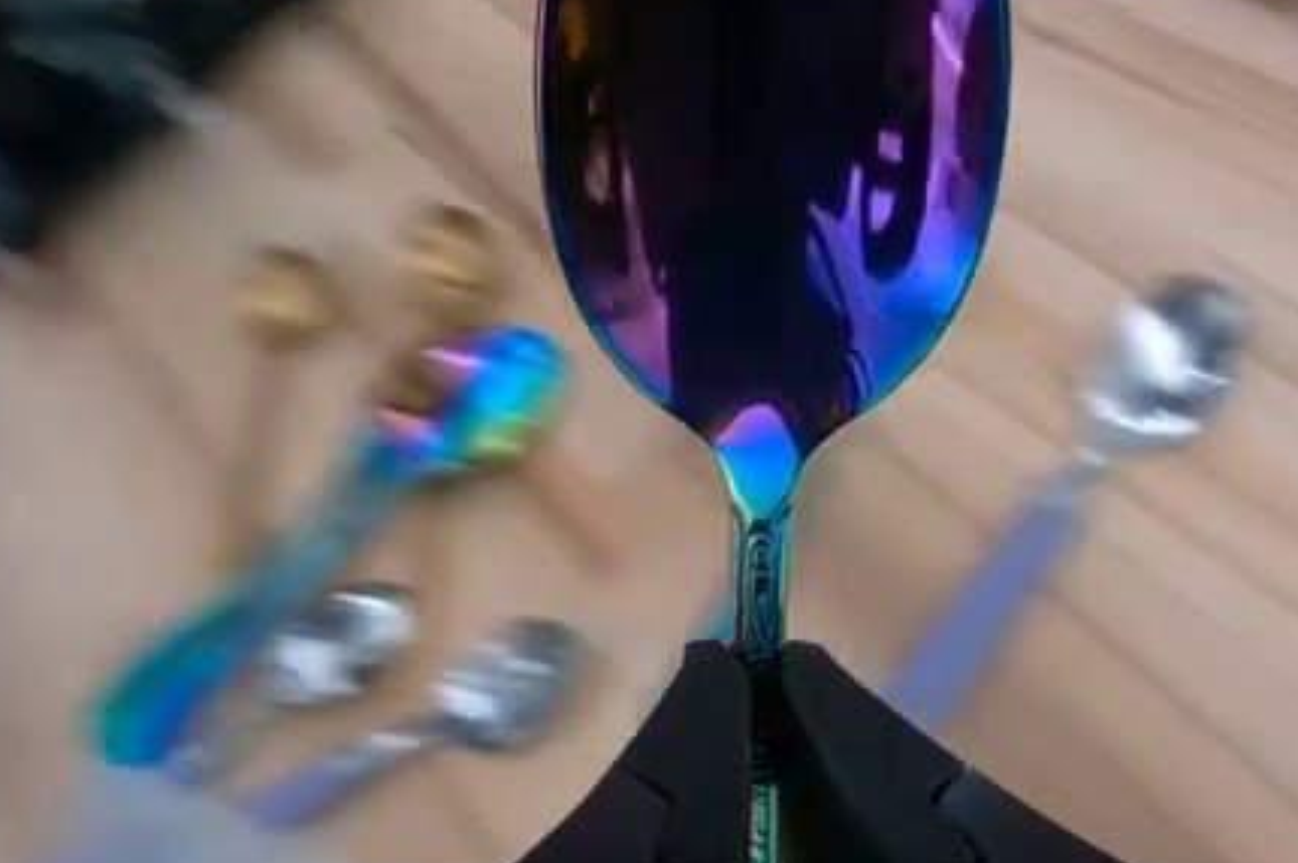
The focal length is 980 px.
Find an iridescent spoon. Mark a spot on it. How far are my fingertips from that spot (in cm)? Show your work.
Where the fingertips would meet: at (772, 681), depth ≈ 10.9 cm
Iridescent spoon: at (481, 384), depth ≈ 34.0 cm
Ahead = object depth − fingertip depth = 34.0 − 10.9 = 23.1 cm
Right of the fingertips ≈ -7.8 cm
Down from the fingertips ≈ -6.3 cm
Total distance = √(ahead² + right² + down²) = √(23.1² + (-7.8)² + (-6.3)²) = 25.2 cm
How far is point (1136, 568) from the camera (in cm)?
26.9
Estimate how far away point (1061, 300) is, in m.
0.307
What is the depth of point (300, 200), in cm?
41.3
